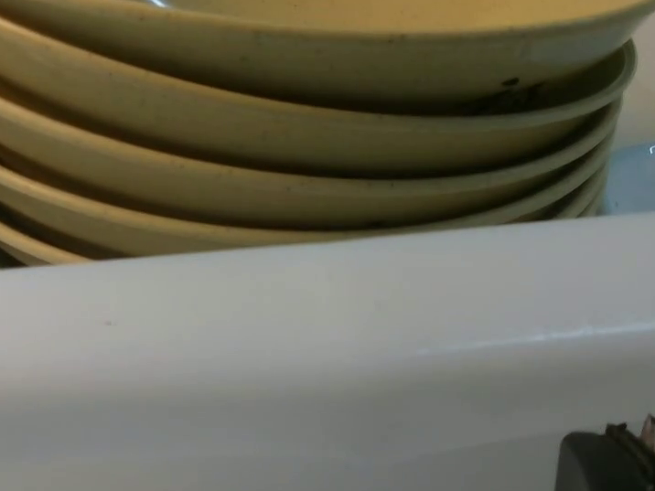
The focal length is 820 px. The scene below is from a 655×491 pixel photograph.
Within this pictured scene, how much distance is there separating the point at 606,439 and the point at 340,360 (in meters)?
0.04

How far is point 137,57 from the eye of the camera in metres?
0.16

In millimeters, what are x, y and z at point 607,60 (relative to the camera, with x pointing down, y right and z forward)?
(-45, 68, 205)

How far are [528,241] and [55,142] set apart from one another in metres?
0.10

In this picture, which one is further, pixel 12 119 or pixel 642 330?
pixel 12 119

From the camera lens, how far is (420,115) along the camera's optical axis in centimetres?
17.4

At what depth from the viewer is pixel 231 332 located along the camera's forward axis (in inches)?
4.69

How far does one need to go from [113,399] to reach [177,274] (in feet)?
0.07

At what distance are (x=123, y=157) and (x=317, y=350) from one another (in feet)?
0.25

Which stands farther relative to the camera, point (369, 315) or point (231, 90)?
point (231, 90)

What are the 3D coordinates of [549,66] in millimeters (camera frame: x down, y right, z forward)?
(-37, 46, 175)

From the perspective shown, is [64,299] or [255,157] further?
[255,157]

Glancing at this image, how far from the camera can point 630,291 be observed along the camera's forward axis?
12.2 centimetres

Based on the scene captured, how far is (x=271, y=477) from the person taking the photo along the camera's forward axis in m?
0.15

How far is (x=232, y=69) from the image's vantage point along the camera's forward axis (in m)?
0.16

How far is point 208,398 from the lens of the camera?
115 millimetres

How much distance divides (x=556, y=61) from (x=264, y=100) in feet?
0.20

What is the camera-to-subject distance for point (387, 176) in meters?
0.18

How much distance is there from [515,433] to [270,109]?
0.08 meters

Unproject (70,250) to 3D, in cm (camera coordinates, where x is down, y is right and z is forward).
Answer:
(0.1, -6.2, 20.0)

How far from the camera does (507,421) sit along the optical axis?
4.76 inches
